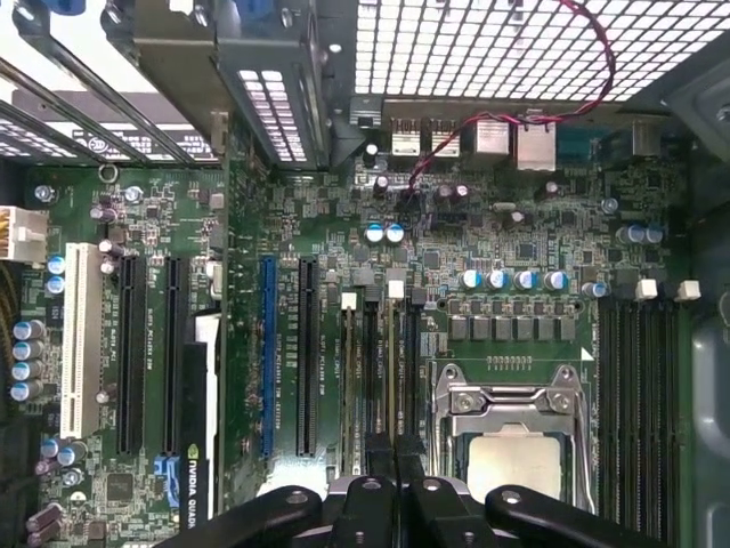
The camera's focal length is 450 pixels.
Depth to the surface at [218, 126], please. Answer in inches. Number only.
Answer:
5.9
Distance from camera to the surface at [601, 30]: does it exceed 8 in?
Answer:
No.
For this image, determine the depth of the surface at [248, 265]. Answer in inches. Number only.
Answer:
6.6
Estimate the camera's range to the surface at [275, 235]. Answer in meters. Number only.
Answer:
0.215
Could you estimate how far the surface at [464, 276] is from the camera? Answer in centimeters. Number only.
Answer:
20.9
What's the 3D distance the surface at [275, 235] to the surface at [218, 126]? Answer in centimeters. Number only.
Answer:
7.3
